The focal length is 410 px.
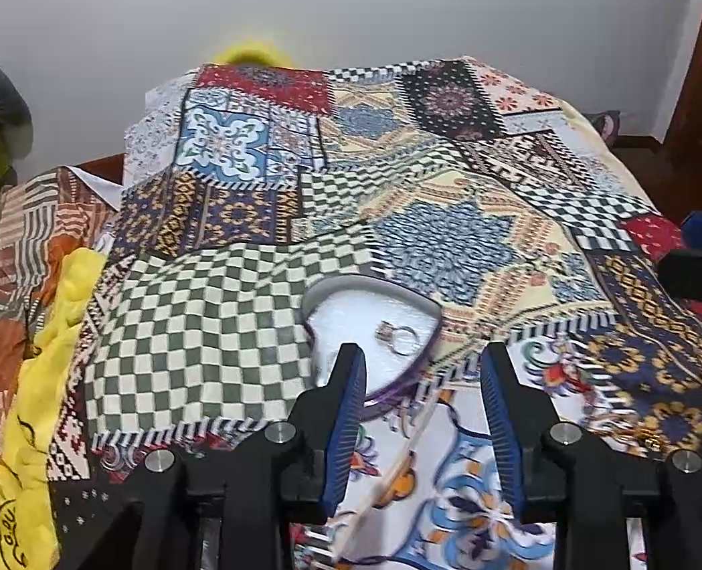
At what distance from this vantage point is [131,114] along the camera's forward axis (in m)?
1.247

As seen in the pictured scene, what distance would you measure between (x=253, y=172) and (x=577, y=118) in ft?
1.923

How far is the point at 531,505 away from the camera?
0.208 ft

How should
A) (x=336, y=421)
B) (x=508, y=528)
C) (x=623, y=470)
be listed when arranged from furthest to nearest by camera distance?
1. (x=508, y=528)
2. (x=336, y=421)
3. (x=623, y=470)

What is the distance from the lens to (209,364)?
28.4 cm

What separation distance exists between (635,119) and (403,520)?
227.9 cm

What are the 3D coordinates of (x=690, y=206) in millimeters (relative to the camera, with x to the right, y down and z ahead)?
(1650, -364, 1481)

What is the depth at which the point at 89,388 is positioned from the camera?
27.8 cm

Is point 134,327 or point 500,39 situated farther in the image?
point 500,39

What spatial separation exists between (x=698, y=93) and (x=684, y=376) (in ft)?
6.827

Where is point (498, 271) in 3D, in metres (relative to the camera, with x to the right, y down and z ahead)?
(0.117, -0.010, 0.314)

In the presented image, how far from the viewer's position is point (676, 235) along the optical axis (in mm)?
345

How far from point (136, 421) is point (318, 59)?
52.42 inches

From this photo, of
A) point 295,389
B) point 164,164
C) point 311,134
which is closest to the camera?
point 295,389

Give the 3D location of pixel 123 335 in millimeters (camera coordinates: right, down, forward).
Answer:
(-188, 44, 299)

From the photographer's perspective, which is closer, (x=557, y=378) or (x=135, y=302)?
(x=557, y=378)

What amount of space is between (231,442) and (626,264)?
0.363m

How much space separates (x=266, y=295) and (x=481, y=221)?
0.675 feet

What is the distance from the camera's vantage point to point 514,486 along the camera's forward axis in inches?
2.78

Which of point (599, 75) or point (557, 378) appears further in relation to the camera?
point (599, 75)

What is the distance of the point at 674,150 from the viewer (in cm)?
157.8

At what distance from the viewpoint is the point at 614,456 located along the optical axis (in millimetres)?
65

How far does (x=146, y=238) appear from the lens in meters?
0.422
